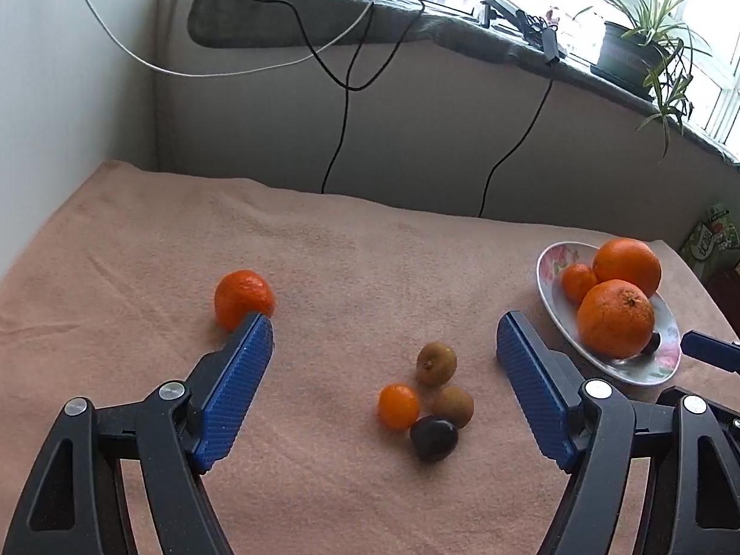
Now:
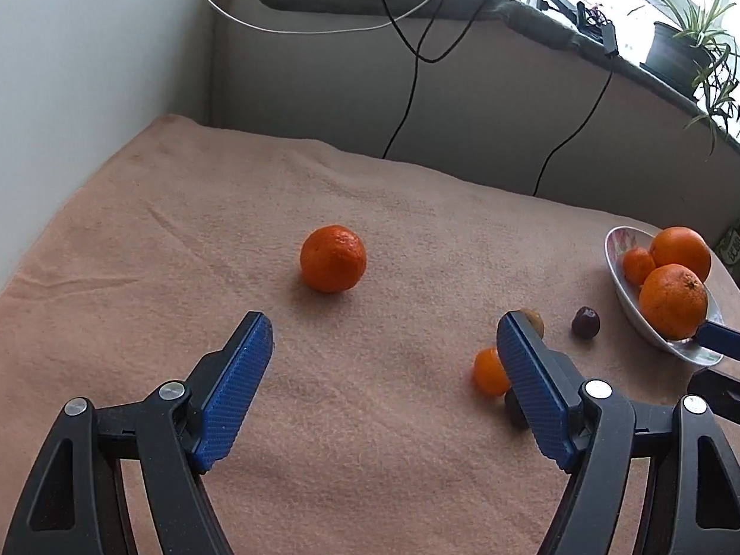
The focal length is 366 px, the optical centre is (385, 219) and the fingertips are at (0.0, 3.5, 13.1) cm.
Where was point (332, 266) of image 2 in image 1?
[238, 311]
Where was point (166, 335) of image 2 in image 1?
[103, 375]
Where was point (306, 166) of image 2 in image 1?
[232, 207]
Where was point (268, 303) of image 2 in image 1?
[187, 345]
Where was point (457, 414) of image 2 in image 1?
[360, 448]
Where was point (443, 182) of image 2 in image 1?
[372, 212]
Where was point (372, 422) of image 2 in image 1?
[276, 455]
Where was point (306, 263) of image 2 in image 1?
[218, 308]
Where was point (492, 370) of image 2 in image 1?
[396, 405]
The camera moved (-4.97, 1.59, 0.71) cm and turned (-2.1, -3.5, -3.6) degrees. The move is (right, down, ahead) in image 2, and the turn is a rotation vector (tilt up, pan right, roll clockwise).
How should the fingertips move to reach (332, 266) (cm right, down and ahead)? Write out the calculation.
In image 1: (238, 311)
Lens distortion: too large to triangulate
Depth: about 20.8 cm
Right of the camera = (x - centre x) * depth / focal length = (332 - 385) * 20.8 / 366 = -3.0 cm
Down from the camera = (y - centre y) * depth / focal length = (266 - 219) * 20.8 / 366 = 2.7 cm
Offset = (right, down, depth) - fingertips = (-3.0, 2.7, 20.8) - (0.0, 3.5, 13.1) = (-3.0, -0.8, 7.7) cm
If I closed now, would that point be between the fingertips? no
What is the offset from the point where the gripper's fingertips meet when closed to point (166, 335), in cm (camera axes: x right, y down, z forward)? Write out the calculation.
In image 1: (103, 375)
Lens distortion: too large to triangulate
Depth: about 16.4 cm
Right of the camera: about -11.7 cm
Down from the camera: about 6.2 cm
Offset = (right, down, depth) - fingertips = (-11.7, 6.2, 16.4) - (0.0, 3.5, 13.1) = (-11.7, 2.7, 3.3) cm
If I closed now, would that point be between the fingertips? no
